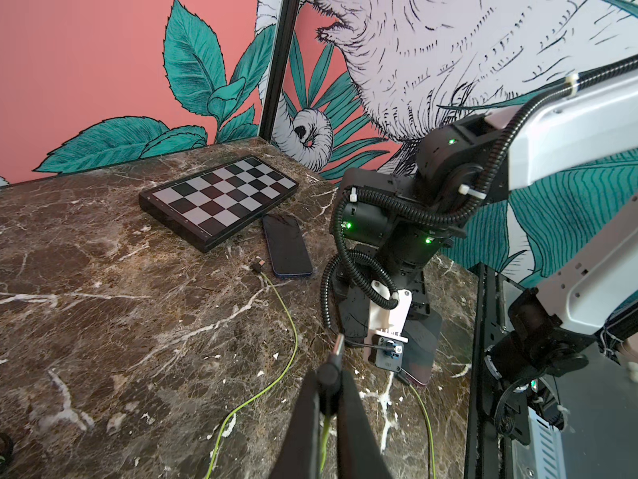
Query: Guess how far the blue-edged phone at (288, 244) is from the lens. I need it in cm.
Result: 50.1 cm
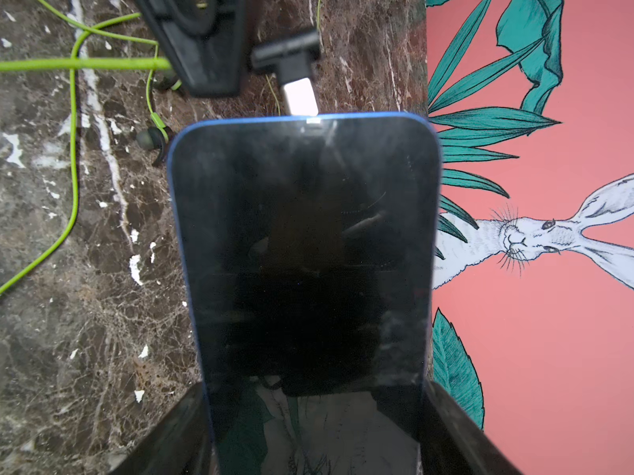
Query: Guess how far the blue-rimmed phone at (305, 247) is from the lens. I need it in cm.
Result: 7.3 cm
